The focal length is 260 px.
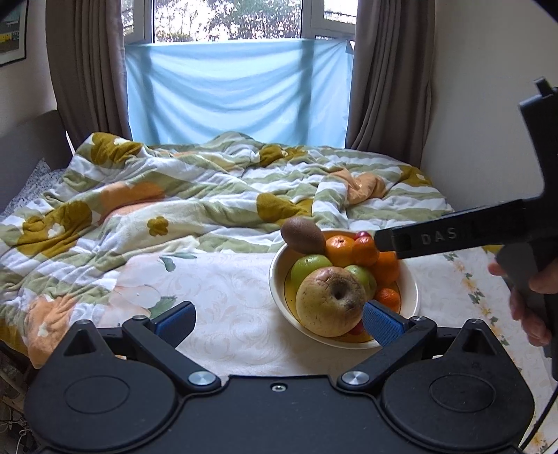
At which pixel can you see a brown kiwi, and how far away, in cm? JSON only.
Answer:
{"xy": [302, 236], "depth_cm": 32.8}

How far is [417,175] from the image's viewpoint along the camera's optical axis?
105.8 centimetres

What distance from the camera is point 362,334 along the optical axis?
277 mm

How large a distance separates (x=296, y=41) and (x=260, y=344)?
146.3 cm

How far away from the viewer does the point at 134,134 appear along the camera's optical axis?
1.29 metres

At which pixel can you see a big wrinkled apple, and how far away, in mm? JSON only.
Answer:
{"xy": [330, 300], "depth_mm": 235}

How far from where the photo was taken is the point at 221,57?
1127 millimetres

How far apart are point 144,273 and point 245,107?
4.175 feet

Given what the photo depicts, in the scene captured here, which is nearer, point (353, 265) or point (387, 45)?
point (353, 265)

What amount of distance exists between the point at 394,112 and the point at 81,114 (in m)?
1.76

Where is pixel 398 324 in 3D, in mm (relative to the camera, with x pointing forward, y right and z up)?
(101, 52, -35)

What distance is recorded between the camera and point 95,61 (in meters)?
0.83

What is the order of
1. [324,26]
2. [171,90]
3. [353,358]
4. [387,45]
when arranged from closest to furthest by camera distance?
1. [353,358]
2. [387,45]
3. [324,26]
4. [171,90]

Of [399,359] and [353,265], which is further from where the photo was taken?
[353,265]

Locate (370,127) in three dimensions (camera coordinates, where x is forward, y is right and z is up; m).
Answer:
(1.263, 0.503, 0.638)

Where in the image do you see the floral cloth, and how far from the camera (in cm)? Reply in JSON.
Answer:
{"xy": [216, 297], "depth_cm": 33.0}

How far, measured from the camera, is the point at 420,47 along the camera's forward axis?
918mm

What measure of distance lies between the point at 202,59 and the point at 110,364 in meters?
1.53

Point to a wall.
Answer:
(488,122)

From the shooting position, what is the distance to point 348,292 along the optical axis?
0.804 ft

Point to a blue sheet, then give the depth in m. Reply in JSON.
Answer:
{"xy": [237, 91], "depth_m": 1.264}

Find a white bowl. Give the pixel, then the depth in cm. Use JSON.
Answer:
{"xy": [277, 279], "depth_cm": 32.4}

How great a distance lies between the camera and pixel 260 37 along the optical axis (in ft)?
3.59
